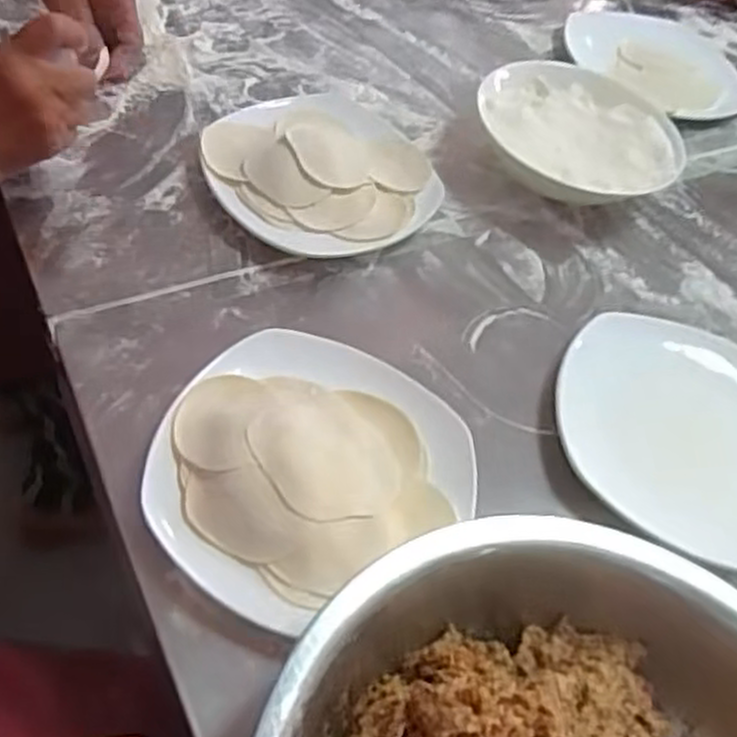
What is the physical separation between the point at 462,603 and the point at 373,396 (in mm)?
141

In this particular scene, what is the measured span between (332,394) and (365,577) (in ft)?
0.505

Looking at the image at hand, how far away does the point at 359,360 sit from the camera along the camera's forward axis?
0.517 meters

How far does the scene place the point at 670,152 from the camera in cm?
66.2

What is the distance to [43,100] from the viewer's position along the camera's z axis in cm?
49.1

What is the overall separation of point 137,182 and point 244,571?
1.057 ft

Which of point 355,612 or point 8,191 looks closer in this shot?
point 355,612

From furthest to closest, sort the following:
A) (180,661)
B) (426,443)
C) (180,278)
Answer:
(180,278) → (426,443) → (180,661)

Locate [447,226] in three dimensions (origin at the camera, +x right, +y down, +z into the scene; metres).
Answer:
(0.062, -0.114, 0.637)

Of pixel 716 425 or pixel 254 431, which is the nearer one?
pixel 254 431

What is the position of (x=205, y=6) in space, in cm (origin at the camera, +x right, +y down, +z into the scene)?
(-16.6, -37.1, 76.6)

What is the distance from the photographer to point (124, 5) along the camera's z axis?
621 mm

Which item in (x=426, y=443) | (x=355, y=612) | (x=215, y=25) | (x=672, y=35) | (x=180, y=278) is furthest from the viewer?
(x=672, y=35)

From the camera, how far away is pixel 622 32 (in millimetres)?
857

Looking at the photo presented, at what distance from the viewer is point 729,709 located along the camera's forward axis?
41.9 centimetres

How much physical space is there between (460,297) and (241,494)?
244 millimetres

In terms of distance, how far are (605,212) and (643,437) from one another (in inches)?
7.80

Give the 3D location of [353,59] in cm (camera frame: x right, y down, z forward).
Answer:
(-1.4, -30.2, 75.1)

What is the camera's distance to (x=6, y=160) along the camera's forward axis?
51.8 cm

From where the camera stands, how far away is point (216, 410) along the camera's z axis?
1.535 feet

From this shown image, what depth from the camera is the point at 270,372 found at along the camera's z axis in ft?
1.633

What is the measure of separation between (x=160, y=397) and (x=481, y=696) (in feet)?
0.826

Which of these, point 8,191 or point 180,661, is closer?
point 180,661
